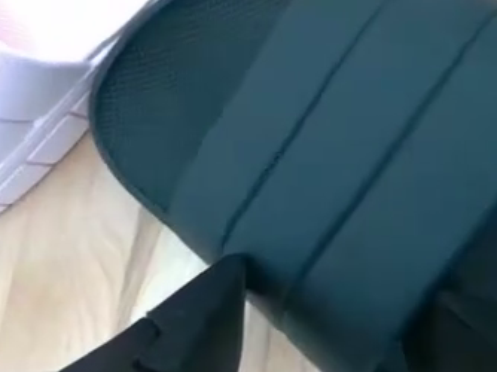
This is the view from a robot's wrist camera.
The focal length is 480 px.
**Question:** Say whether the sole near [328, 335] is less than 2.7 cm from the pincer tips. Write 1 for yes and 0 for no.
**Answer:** 1

